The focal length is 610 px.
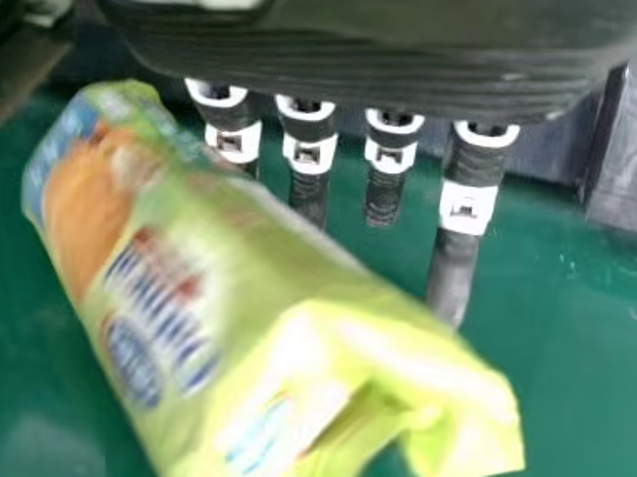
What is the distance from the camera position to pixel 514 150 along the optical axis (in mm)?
243

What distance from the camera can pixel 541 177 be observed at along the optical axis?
24.4 centimetres

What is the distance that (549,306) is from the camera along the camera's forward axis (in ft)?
0.627

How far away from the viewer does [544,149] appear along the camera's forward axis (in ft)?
0.773

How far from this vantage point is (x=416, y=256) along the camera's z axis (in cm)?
21.4

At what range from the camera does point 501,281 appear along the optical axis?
0.662 feet

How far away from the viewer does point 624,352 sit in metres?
0.174

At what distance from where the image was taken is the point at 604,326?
0.184 metres
